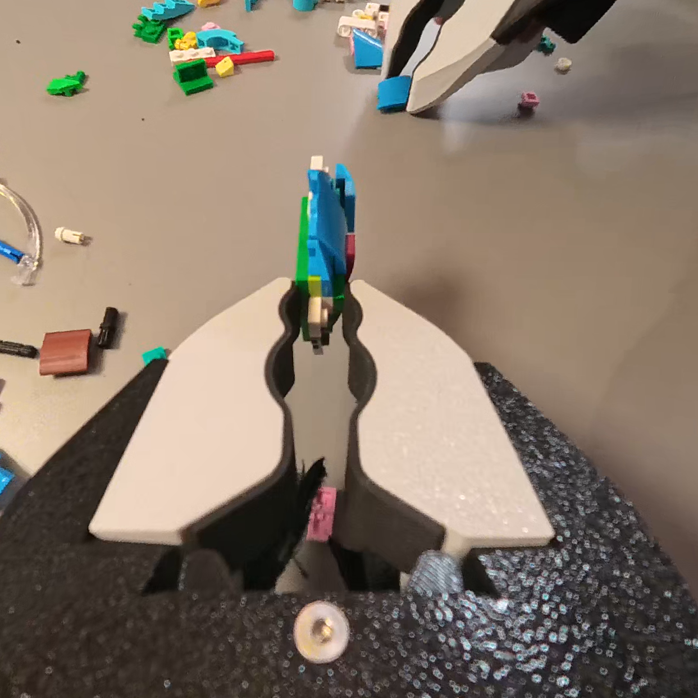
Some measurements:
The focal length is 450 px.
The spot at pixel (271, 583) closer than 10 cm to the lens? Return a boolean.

false

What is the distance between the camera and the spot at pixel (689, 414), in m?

about 0.194 m

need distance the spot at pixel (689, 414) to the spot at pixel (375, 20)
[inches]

about 10.5 in

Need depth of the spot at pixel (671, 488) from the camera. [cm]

about 18.1 cm

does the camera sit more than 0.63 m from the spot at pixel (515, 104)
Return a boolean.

false

